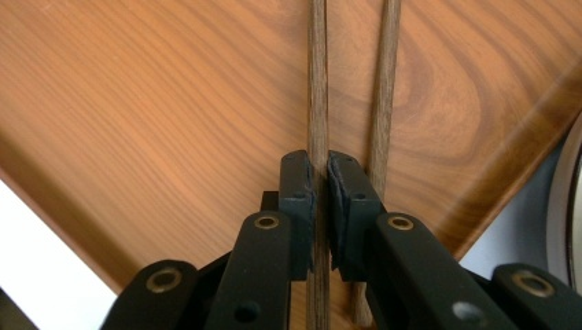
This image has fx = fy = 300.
### is the spot at pixel (x=557, y=252) closer than 14 cm to the camera
A) Yes B) No
A)

### In this picture, how far from the camera is the spot at pixel (x=368, y=55)?
A) 6.6 cm B) 12.1 cm
B)

### Tell me the distance from the viewpoint to the spot at pixel (x=47, y=234).
A) 6.0 cm B) 3.1 cm C) 22.3 cm D) 11.5 cm
D)

### How far does the spot at pixel (x=88, y=274) lie from the point of view of this shot?
A) 18.6 cm B) 11.5 cm C) 7.1 cm
B)

### Roughly how far is the spot at pixel (x=293, y=189) from the spot at pixel (x=88, y=274) in the actual scene?
A) 3.7 cm B) 9.4 cm C) 5.9 cm D) 15.1 cm
B)

### What's the distance to the spot at pixel (x=293, y=189) from the camera position?
A) 7.9 cm B) 1.8 cm C) 0.9 cm D) 3.8 cm
A)

### How distant is the spot at pixel (x=368, y=55) from the spot at pixel (x=47, y=234)?
A) 26.5 cm B) 14.5 cm
B)

### What's the depth to the spot at pixel (x=128, y=94)?
A) 5.7 cm B) 2.7 cm C) 25.0 cm D) 12.0 cm
D)

